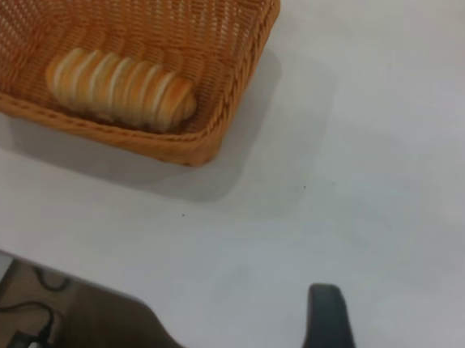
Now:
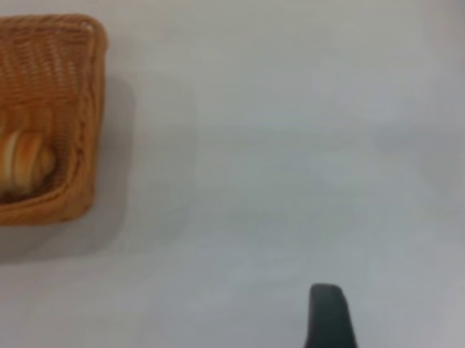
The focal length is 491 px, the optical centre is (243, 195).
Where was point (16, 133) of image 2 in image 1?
[171, 74]
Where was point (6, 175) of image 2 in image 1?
[153, 107]
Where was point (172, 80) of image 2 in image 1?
[321, 67]
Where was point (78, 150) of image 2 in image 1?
[225, 104]
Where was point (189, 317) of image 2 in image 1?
[269, 292]
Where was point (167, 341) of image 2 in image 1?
[242, 305]
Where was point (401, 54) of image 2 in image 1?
out of view
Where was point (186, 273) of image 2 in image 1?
[279, 250]
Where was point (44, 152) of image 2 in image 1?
[189, 98]
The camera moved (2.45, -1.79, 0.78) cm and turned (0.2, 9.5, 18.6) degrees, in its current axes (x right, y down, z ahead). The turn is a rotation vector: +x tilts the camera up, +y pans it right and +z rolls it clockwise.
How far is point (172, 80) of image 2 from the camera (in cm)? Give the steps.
Same point in image 1: (321, 67)
Lens distortion: small
Without the rotation = (321, 67) rotated by (-0.2, -9.5, -18.6) degrees = (196, 64)
Shift in x = 196 - 172 = 24 px
Pixels from centre = 196 - 243 = -47 px
Depth = (focal length * move right - pixels from centre * move ahead) / shift = (491 * 2.45 - (-47) * 0.78) / 24 = (1202.95 - (-36.66)) / 24 = 1239.61 / 24 = 51.7 cm
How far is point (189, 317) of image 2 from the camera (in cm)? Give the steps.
Same point in image 1: (269, 292)
Lens distortion: small
Without the rotation = (269, 292) rotated by (-0.2, -9.5, -18.6) degrees = (219, 293)
Shift in x = 219 - 189 = 30 px
Pixels from centre = 219 - 243 = -24 px
Depth = (focal length * move right - pixels from centre * move ahead) / shift = (491 * 2.45 - (-24) * 0.78) / 30 = (1202.95 - (-18.72)) / 30 = 1221.67 / 30 = 40.7 cm
